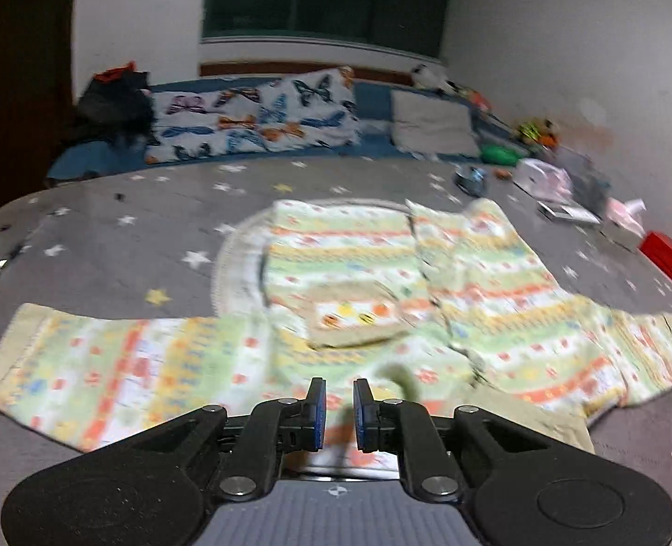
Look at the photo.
Query: Tell me the distance between the camera and point column 343, row 39. In centimetres, please. Round it. Answer in JSON.
Result: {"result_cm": 240}
Query: What's the z-distance of point column 362, row 76 from the camera (centimetres)? Round it. Answer in JSON.
Result: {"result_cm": 217}
Query: Tell me which of the grey cushion at column 431, row 124 and the grey star-printed bedcover at column 128, row 236 sits nearer to the lens. Answer in JSON.
Result: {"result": "grey star-printed bedcover"}
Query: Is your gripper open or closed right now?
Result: My gripper is open, with a gap between its two fingers.
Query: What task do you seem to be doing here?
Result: I seem to be handling a child's striped garment that is spread out on a surface, perhaps to fold it.
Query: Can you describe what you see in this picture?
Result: A pale shirt-like garment with colourful stripes lies spread out on a grey surface printed with stars, with a butterfly-patterned pillow, a plain pale cushion and assorted items behind it, and black gripper fingers in the foreground.
